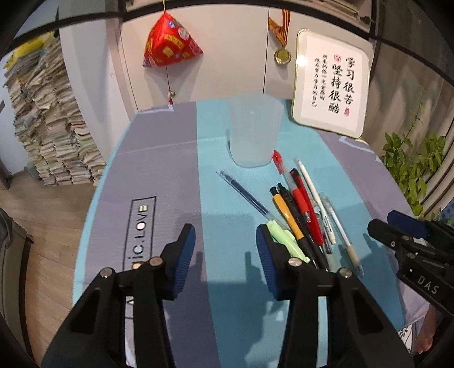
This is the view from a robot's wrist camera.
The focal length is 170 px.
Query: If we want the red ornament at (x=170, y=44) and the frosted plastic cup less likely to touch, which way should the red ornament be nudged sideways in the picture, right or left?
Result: Left
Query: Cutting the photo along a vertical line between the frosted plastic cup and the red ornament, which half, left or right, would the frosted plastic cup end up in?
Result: Right
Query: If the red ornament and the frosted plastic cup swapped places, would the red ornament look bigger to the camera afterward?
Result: Yes
